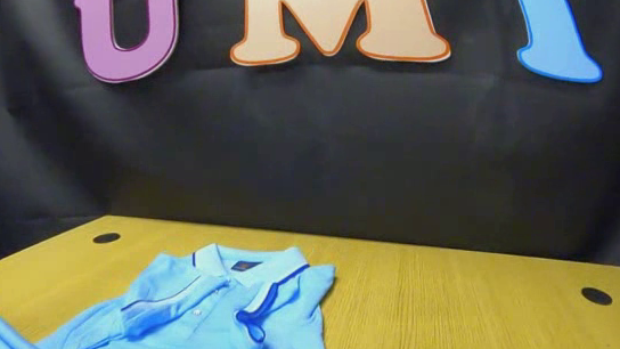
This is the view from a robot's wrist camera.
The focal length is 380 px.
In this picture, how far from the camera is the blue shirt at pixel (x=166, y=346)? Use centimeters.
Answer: 29.4 cm
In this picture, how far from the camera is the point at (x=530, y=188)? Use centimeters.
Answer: 56.9 cm
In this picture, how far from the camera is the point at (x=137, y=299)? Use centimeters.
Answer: 37.2 cm
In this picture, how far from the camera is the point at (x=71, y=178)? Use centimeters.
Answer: 70.1 cm
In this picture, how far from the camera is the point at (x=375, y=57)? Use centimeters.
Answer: 58.8 cm
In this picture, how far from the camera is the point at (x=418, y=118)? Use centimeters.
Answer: 59.1 cm
